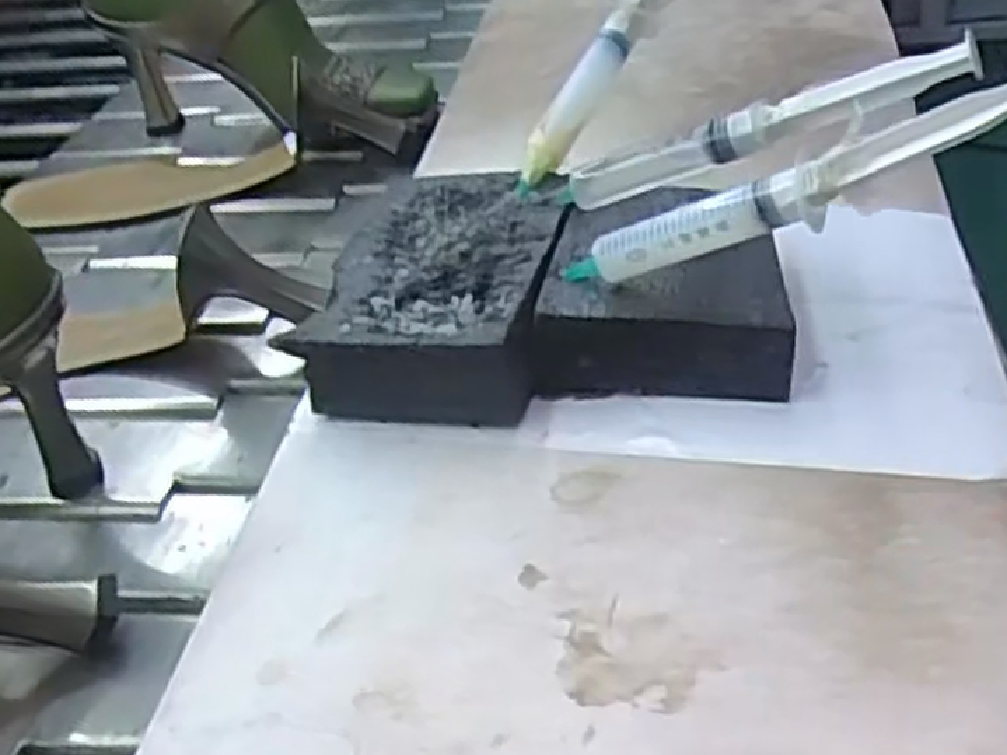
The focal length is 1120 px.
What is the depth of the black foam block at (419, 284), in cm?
42.5
